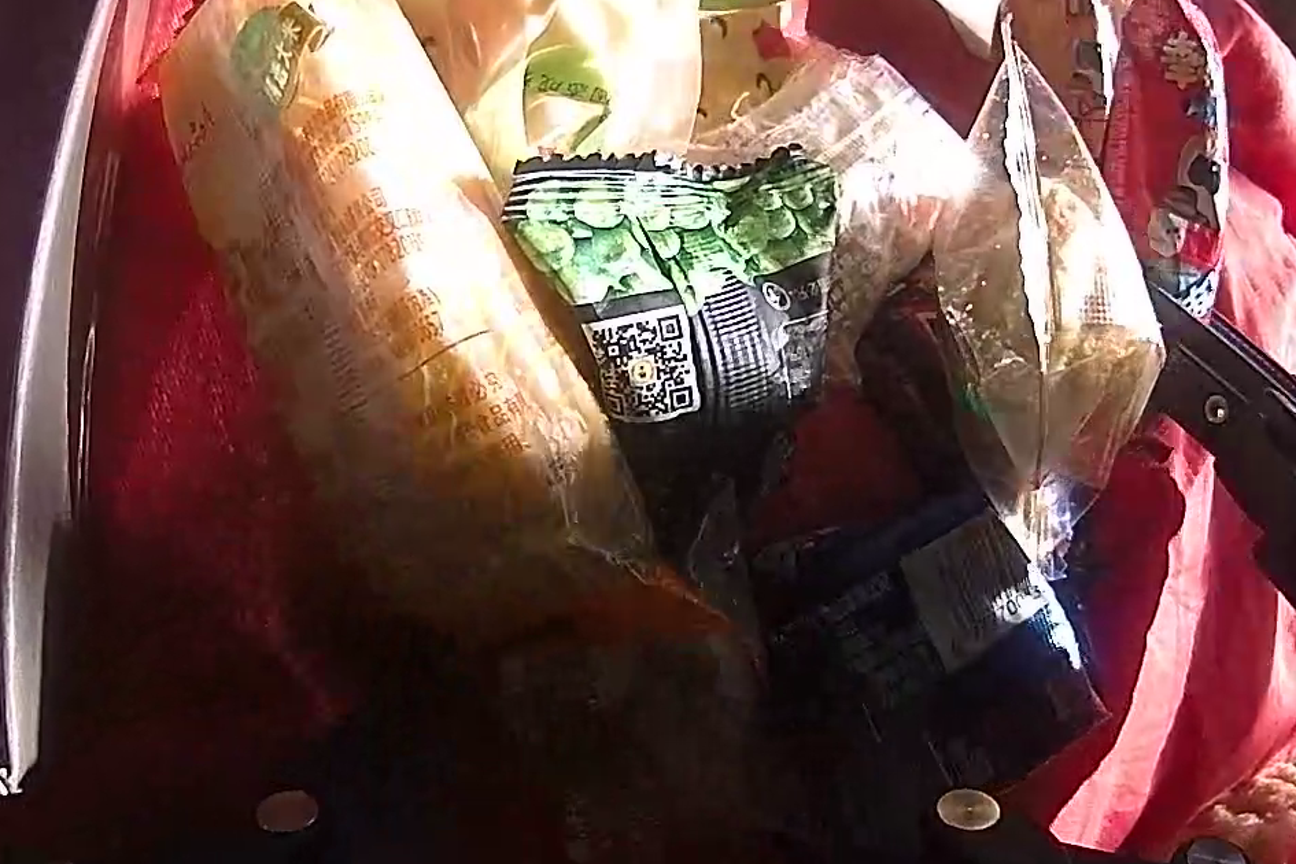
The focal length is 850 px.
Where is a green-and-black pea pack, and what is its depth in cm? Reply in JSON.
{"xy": [683, 288], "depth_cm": 9.6}
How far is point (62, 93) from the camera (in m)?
0.10
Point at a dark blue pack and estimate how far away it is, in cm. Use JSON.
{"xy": [930, 617], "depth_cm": 12.4}
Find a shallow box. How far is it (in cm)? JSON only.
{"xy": [80, 178], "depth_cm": 8.0}
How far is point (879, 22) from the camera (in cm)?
16.7
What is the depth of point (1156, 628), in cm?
16.8
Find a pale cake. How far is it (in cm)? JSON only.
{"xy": [1053, 316], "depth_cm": 10.3}
